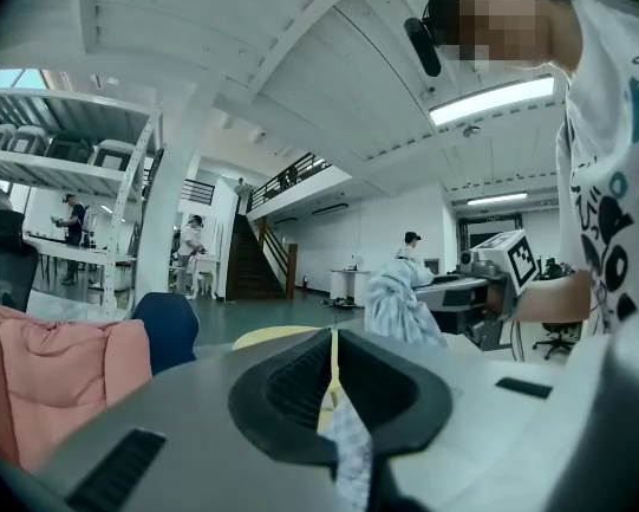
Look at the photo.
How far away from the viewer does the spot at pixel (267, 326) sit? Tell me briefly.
219 cm from the camera.

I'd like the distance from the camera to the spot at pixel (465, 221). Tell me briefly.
It's roughly 437 cm from the lens.

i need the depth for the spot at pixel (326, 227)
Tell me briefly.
About 501 cm from the camera.

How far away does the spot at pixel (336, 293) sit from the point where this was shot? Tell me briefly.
Around 411 cm.

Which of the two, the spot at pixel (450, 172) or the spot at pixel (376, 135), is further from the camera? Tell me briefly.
I think the spot at pixel (450, 172).

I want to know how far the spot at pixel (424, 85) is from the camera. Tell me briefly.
It's roughly 115 cm from the lens.

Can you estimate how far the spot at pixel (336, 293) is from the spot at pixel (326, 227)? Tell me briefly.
193 cm or so.

